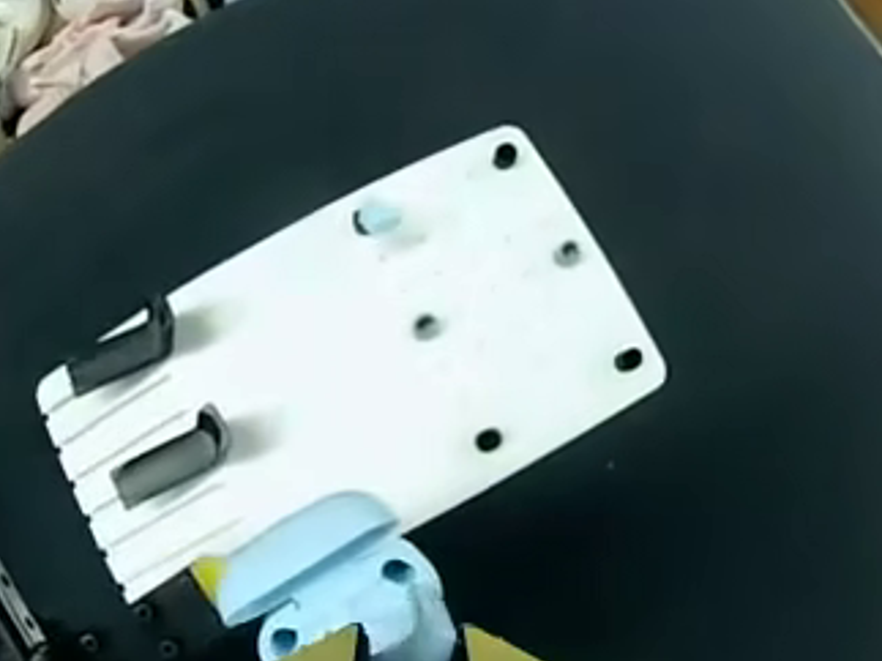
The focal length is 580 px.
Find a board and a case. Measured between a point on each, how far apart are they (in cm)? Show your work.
Board: pixel (350, 342), depth ≈ 27.0 cm
Case: pixel (342, 588), depth ≈ 13.3 cm
Offset in the image plane ≈ 7.6 cm
Depth offset = 27.0 − 13.3 = 13.7 cm
Straight-line distance = √(offset in the image plane² + depth offset²) = √(7.6² + 13.7²) = 15.7 cm
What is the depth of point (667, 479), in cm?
27.5
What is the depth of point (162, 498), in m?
0.27
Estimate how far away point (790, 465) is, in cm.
27.8
